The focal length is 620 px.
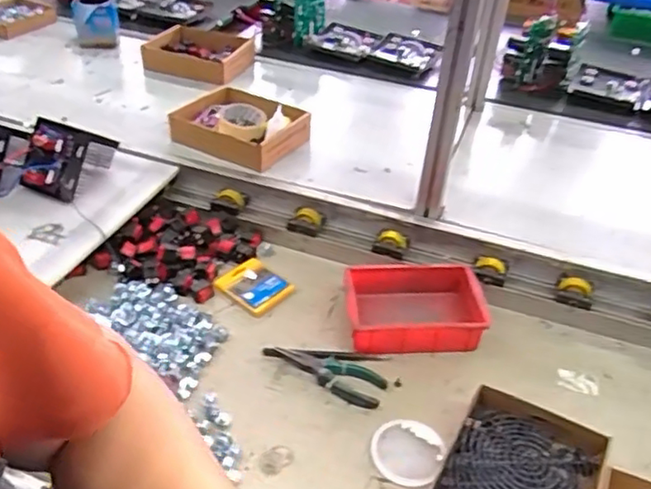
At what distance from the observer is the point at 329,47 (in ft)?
5.120

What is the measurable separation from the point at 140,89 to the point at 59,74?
178mm

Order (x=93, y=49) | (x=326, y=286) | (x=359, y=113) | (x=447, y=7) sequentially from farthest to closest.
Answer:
(x=447, y=7), (x=93, y=49), (x=359, y=113), (x=326, y=286)

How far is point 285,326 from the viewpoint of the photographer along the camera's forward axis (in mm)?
931

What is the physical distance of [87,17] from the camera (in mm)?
1469

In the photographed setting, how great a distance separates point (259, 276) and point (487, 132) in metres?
0.681

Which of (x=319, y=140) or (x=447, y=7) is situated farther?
(x=447, y=7)

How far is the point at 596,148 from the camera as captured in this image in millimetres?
1329

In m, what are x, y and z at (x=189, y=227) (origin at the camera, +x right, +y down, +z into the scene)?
(-0.223, -0.028, 1.023)

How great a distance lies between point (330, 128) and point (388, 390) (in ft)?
2.435

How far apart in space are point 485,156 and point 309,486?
3.014 ft

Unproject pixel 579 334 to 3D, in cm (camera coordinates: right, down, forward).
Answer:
(38.6, 13.6, 95.0)

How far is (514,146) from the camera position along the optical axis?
1.369m

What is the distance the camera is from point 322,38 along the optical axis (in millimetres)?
1563

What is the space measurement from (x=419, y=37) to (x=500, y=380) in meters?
0.964

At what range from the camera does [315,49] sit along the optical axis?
154.3cm

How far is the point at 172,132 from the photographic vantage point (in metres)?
1.161

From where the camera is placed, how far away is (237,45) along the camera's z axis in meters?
1.429

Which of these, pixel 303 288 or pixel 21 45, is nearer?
pixel 303 288

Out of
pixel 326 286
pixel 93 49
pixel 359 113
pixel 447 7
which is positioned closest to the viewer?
pixel 326 286

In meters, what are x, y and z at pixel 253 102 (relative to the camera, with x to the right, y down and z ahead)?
(-0.142, -0.277, 1.224)

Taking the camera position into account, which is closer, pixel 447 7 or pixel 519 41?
pixel 519 41

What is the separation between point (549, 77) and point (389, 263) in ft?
2.434
